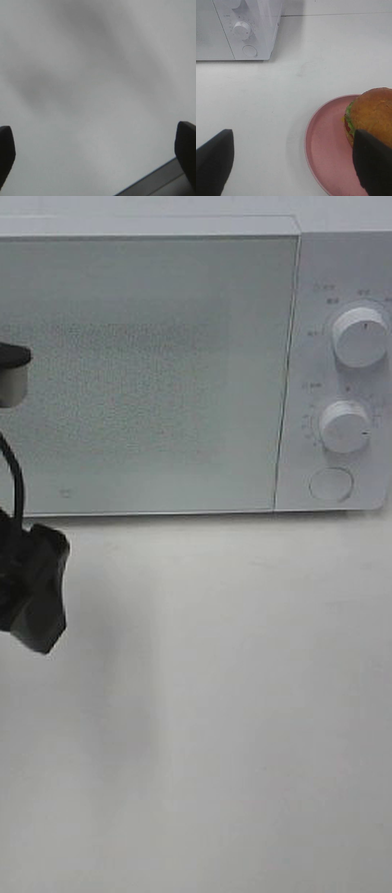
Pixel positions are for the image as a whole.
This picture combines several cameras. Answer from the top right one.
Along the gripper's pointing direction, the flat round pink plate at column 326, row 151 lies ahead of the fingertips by 19.8 centimeters.
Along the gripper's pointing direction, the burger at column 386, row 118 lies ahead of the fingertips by 15.1 centimeters.
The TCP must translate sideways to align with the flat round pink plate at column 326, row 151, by 6.2 centimeters to the right.
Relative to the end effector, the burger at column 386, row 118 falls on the right.
